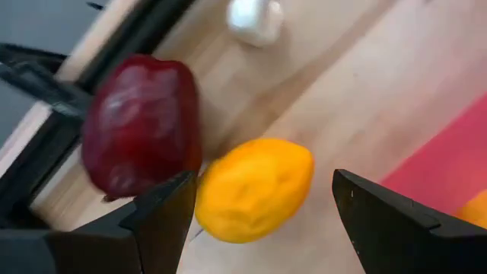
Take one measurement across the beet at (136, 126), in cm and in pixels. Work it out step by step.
Real span ≈ 5.9 cm
Edge pixels: (82, 130), (198, 122)
Span in the image = √((198 − 82)² + (130 − 122)²) = 116 px
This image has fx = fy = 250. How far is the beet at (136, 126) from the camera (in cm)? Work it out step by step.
Depth = focal length × real span ÷ span in the image = 250 × 5.9 ÷ 116 = 12.7 cm
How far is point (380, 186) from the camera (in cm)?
8.6
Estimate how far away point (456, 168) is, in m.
0.157
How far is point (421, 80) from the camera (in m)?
0.153
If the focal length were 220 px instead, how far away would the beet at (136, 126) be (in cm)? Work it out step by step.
Depth = focal length × real span ÷ span in the image = 220 × 5.9 ÷ 116 = 11.2 cm
